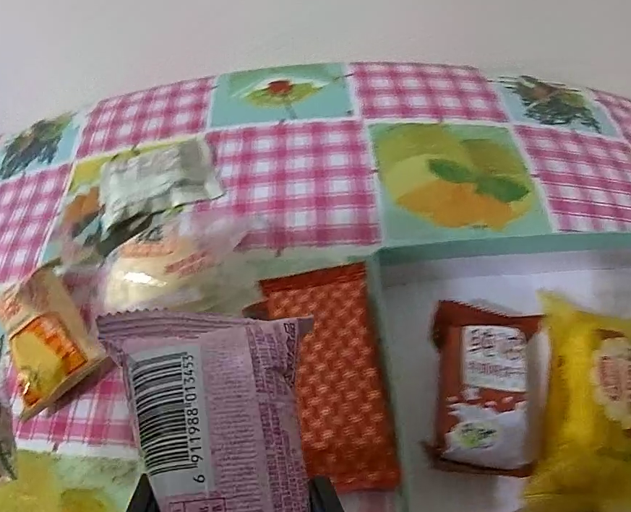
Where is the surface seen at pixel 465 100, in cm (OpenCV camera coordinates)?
(12.6, -13.3, 34.0)

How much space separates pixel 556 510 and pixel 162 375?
0.16 m

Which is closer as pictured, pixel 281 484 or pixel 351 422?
pixel 281 484

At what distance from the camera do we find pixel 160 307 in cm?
20.0

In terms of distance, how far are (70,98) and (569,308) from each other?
455 millimetres

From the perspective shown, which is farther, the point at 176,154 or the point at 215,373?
the point at 176,154

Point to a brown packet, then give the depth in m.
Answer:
[482, 396], 0.174 m

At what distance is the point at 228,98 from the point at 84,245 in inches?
6.75

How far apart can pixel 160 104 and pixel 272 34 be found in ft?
0.39

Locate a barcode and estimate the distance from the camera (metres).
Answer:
(163, 413), 0.091 metres

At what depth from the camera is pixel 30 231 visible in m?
0.31

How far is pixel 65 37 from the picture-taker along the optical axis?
1.122ft

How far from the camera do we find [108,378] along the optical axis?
22.3 centimetres

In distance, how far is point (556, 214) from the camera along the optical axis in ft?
0.88

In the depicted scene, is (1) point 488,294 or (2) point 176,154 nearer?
(1) point 488,294

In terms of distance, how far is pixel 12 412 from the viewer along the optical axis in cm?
21.1

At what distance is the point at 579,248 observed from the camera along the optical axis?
22.9cm

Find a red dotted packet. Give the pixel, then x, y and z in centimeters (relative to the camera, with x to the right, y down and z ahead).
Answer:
(330,381), at (0.8, 5.8, 20.1)

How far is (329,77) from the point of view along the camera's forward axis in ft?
1.20

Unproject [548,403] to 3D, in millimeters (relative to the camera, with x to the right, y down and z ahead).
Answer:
(107, 57, 172)
